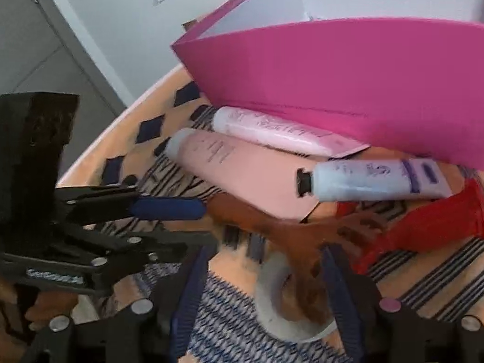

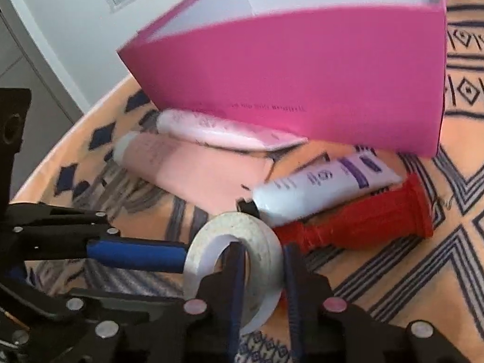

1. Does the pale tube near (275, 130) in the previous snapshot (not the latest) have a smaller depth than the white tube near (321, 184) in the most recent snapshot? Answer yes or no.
no
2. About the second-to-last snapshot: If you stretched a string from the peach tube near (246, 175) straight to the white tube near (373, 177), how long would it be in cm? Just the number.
9.7
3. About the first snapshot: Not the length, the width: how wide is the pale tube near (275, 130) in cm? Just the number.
2.5
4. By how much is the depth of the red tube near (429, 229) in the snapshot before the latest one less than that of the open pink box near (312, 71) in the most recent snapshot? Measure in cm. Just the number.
3.4
